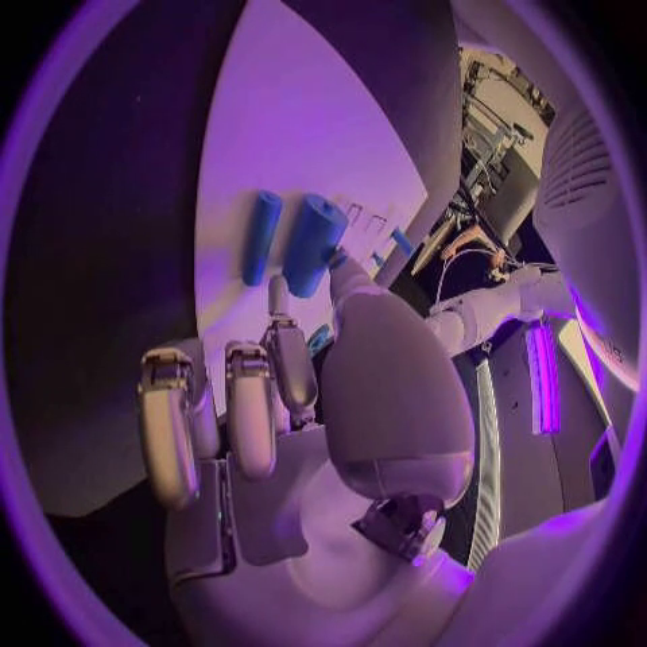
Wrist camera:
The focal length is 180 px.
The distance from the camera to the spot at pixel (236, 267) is 113mm.
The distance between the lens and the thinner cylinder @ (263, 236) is 93mm.
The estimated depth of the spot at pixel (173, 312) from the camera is 96mm.
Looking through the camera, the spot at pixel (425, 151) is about 171mm away.
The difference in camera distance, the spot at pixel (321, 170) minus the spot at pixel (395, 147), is -27mm.
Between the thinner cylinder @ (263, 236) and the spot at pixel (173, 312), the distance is 72mm.
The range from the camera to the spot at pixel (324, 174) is 110mm.
